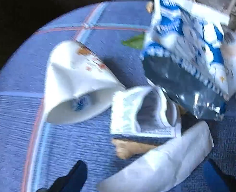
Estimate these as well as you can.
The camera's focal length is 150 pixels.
The pale brown scrap @ (129, 148) is at a depth of 14 centimetres.
Looking at the blue-and-white snack bag @ (189, 55) and the crushed white paper cup @ (74, 86), the one further back is the crushed white paper cup.
From where the picture was taken, point (64, 165) is about 15 centimetres away.
Looking through the camera, point (211, 34) is about 13 centimetres away.
The scene depth at point (214, 21) is 14 centimetres.
Along the camera's viewing axis, point (233, 112) is 17 centimetres out.
